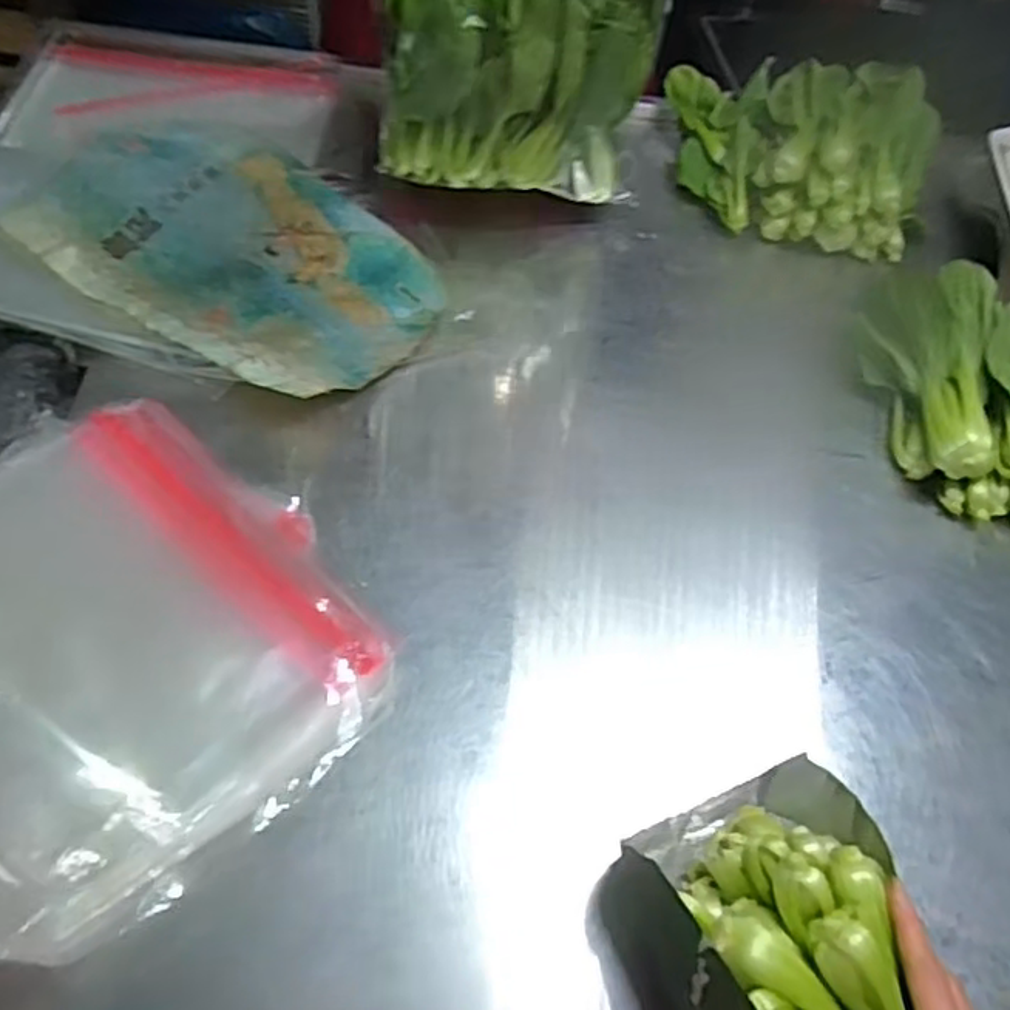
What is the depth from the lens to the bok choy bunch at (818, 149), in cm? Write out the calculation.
Opposite edges: (674, 161), (929, 161)
True span across the view ≈ 27.5 cm
Span in the image = 929 - 674 = 255 px
Focal length ≈ 880 px
Depth = focal length × true span / span in the image = 880 × 27.5 / 255 = 94.9 cm
